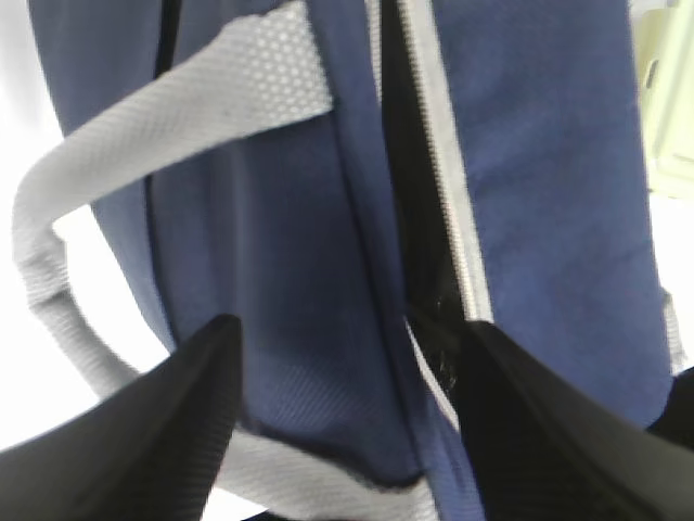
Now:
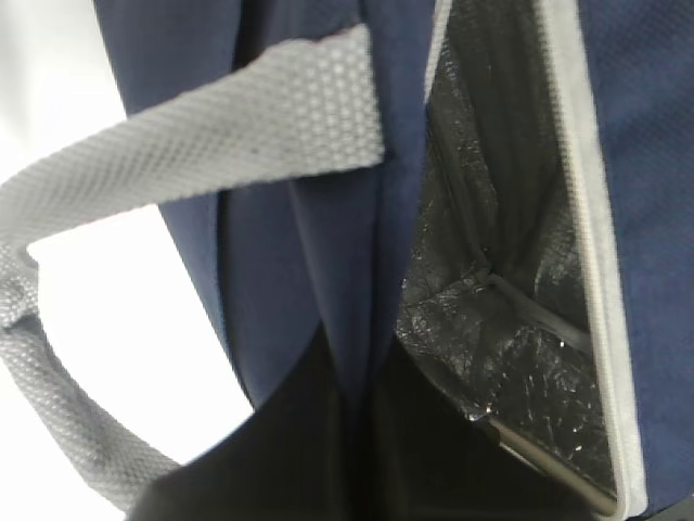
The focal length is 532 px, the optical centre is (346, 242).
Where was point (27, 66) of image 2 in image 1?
out of view
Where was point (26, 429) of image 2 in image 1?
out of view
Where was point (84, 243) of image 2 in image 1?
[12, 271]
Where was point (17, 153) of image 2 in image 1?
out of view
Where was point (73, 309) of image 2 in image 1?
out of view
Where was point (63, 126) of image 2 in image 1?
[2, 155]
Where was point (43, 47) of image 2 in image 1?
out of view
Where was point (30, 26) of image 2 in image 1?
out of view
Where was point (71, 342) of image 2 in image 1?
out of view
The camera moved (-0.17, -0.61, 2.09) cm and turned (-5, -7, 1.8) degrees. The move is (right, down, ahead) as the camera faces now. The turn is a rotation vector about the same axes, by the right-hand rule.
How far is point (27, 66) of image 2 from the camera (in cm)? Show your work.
Same point in image 1: out of view, so can't triangulate
Depth ≈ 25.0 cm
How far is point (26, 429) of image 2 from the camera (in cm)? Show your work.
Same point in image 1: out of view, so can't triangulate
Depth ≈ 29.1 cm
